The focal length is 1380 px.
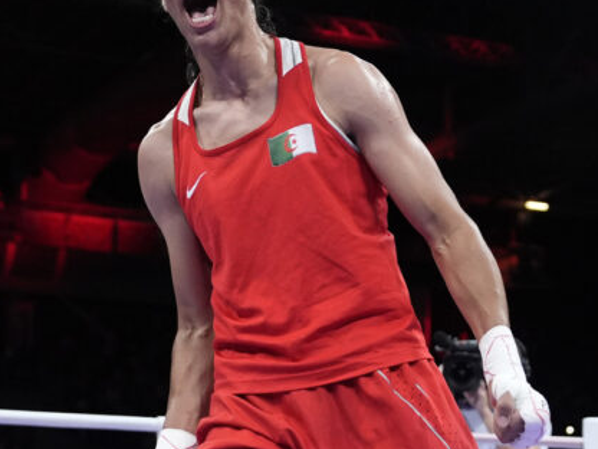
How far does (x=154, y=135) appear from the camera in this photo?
6.61 ft

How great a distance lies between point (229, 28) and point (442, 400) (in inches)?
23.0

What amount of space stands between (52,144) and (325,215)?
10170 millimetres

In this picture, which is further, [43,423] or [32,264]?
[32,264]

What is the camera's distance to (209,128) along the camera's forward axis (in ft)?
6.37

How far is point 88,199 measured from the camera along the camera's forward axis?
12664 mm

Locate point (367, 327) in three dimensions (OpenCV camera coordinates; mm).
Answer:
(89, 134, 1804)

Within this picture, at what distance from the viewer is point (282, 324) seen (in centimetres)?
180

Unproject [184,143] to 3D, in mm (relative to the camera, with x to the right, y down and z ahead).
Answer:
(-160, -114, 1936)

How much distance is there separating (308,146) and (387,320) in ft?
0.83

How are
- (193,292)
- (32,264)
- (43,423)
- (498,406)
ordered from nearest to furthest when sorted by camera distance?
(498,406) → (193,292) → (43,423) → (32,264)

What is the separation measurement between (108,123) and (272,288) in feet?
29.5

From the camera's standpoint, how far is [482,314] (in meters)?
1.76

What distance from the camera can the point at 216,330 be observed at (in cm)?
189

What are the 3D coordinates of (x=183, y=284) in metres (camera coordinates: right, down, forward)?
(-0.17, 0.09, 2.01)

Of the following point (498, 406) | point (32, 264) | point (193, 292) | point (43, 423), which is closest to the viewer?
point (498, 406)

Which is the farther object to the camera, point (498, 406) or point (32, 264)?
point (32, 264)

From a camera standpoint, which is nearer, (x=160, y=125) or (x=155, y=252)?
(x=160, y=125)

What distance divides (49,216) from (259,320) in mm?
10529

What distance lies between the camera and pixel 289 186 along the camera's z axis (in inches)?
71.9

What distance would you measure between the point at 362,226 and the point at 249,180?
16 cm

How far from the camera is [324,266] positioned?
1814 millimetres

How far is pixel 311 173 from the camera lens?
1823 mm
